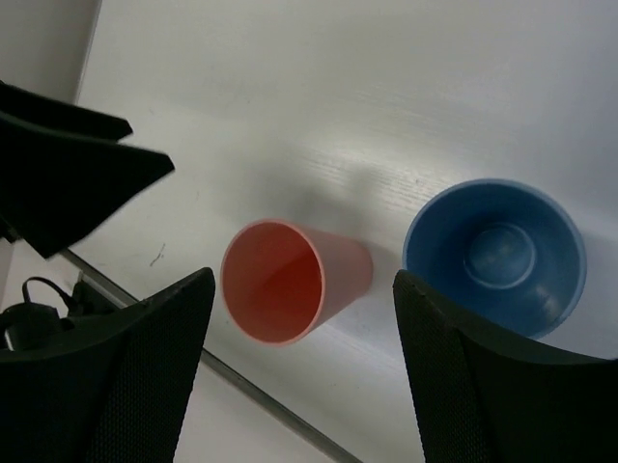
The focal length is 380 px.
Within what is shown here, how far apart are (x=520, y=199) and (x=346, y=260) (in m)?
0.124

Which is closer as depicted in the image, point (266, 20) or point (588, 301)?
point (588, 301)

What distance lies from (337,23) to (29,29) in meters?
0.494

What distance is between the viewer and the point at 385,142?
0.352m

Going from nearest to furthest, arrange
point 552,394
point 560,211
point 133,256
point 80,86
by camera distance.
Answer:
point 552,394 → point 560,211 → point 133,256 → point 80,86

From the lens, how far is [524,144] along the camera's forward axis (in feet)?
0.977

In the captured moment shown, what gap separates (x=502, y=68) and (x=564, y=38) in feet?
0.149

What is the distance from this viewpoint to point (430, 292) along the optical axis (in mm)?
116

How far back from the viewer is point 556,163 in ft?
0.942

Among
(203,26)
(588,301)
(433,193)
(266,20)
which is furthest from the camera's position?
(203,26)

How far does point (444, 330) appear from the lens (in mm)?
89

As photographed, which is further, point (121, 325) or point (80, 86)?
point (80, 86)

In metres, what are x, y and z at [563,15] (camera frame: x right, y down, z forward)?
(0.189, -0.164, 0.288)

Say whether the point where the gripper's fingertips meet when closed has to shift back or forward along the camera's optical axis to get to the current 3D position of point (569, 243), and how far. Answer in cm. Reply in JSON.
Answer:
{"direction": "forward", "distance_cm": 3.6}

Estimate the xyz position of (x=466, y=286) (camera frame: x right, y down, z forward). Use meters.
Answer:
(0.117, 0.046, 0.297)

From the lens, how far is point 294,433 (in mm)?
381

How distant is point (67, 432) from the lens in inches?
2.60

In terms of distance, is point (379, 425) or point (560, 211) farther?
point (379, 425)

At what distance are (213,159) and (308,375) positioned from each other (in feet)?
0.877

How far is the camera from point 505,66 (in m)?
0.306

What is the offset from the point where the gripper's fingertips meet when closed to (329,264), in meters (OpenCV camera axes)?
(0.014, 0.004, 0.099)

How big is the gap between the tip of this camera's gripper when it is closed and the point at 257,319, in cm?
14.5

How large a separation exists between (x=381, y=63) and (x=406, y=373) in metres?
0.287

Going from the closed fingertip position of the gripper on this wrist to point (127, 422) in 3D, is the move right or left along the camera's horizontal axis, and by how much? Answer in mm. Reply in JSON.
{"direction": "left", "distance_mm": 37}

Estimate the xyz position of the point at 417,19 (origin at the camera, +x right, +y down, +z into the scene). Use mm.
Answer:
(91, -190, 341)

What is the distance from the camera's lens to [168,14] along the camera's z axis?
0.498 m

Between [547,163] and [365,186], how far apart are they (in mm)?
150
